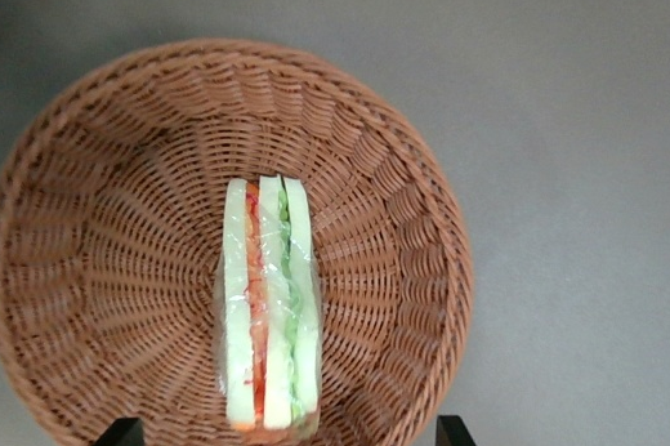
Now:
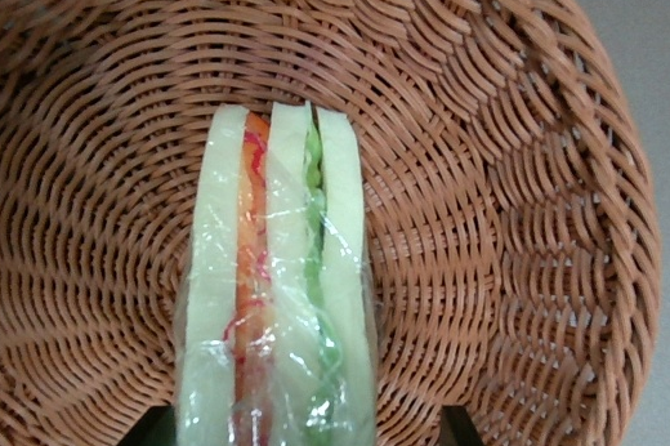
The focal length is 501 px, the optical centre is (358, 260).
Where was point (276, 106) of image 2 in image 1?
[261, 178]
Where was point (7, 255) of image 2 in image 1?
[104, 272]
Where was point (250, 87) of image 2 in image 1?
[246, 166]
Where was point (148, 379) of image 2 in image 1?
[192, 342]
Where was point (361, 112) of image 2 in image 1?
[309, 176]
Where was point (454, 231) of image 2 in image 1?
[368, 240]
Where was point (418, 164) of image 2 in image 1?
[344, 203]
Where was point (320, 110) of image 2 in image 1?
[285, 178]
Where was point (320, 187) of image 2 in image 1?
[287, 220]
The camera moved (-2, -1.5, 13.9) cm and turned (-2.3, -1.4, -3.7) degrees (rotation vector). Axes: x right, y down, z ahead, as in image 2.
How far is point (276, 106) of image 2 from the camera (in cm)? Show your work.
Match in image 1: (261, 178)
Lens distortion: small
With the camera's turn undone = (261, 178) rotated by (2.3, 1.4, 3.7) degrees = (279, 152)
Shift in y = 152 - 106 = 46 px
Pixels from centre = 152 - 260 = -108 px
Depth = (focal length · move down - pixels from centre · move ahead) / shift = (501 · (-1.5) - (-108) · 13.9) / 46 = (-751.5 - (-1501.2)) / 46 = 749.7 / 46 = 16.3 cm
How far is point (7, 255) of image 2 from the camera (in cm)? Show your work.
Match in image 1: (104, 272)
Lens distortion: small
With the camera's turn undone = (104, 272) rotated by (2.3, 1.4, 3.7) degrees = (119, 236)
Shift in x = 119 - 7 = 112 px
Pixels from centre = 119 - 358 = -239 px
Depth = (focal length · move right - pixels from centre · move ahead) / shift = (501 · (-2) - (-239) · 13.9) / 112 = (-1002 - (-3322.1)) / 112 = 2320.1 / 112 = 20.7 cm
